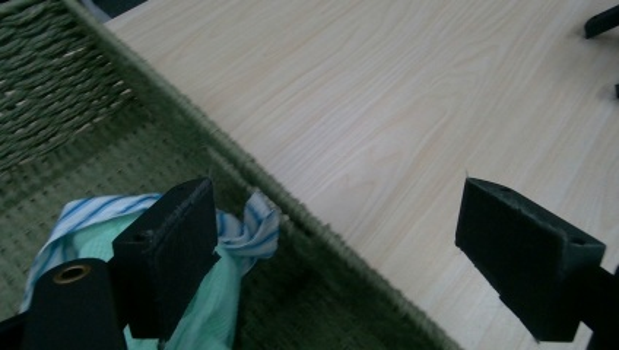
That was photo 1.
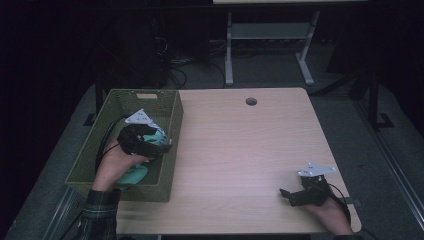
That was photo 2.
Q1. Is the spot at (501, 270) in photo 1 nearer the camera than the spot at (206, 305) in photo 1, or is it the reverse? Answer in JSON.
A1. {"estimate": "spot at (501, 270) in photo 1"}

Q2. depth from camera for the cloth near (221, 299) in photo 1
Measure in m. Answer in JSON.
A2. {"estimate_m": 0.133}

